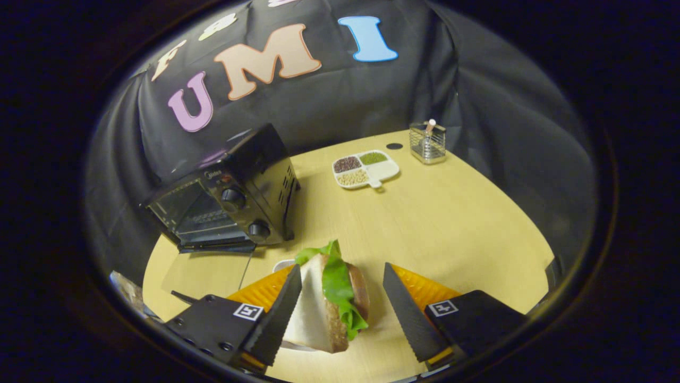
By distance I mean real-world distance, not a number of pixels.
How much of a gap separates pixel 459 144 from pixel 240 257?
983mm

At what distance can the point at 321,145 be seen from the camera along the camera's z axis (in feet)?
2.181

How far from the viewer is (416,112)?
592 mm

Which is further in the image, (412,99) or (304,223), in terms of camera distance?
(412,99)

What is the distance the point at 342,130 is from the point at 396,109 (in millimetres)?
234

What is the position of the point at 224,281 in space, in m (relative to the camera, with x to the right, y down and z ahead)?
(-0.223, 0.178, 0.234)

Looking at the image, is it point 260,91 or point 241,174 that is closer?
point 241,174

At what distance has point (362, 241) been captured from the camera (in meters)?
0.267

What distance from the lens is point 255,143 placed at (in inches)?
9.77

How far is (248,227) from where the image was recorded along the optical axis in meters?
0.235

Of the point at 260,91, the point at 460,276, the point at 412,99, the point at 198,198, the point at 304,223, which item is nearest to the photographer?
the point at 460,276

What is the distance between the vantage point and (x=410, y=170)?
1.293 feet

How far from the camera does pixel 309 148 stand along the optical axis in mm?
669

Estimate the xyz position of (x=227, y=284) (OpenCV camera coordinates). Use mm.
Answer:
(-213, 181, 228)

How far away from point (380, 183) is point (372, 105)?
1.360 feet

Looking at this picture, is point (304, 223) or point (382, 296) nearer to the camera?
point (382, 296)

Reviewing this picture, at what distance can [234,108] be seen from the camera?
0.498 meters

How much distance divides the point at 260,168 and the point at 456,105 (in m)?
0.856

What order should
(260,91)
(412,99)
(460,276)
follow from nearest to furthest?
(460,276) → (260,91) → (412,99)

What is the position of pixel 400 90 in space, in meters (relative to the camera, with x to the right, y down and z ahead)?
(0.216, -0.472, 0.514)

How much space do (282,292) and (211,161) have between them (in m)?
0.189

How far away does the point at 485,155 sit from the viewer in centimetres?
59.0

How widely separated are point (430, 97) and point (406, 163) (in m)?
0.443
